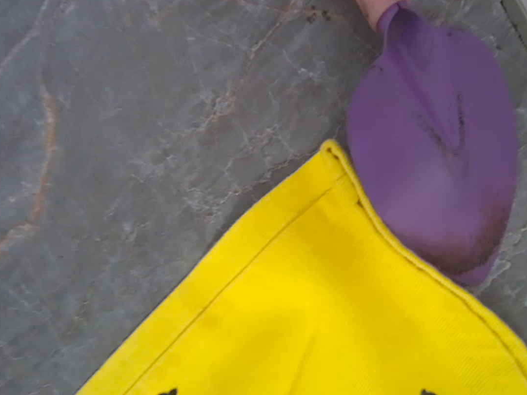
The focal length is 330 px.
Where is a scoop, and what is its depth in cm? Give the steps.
Pixel: (431, 110)
Endpoints: (347, 121), (510, 99)
Size in the image = sqrt((510 - 347)^2 + (121 - 99)^2) = 164 px
True size: about 6.7 cm
Depth = focal length * true size / size in the image = 330 * 6.7 / 164 = 13.5 cm
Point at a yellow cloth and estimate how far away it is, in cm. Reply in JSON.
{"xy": [307, 329], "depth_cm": 16.8}
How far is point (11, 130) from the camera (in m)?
0.196
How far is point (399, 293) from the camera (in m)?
0.154
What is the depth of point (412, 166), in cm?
12.8
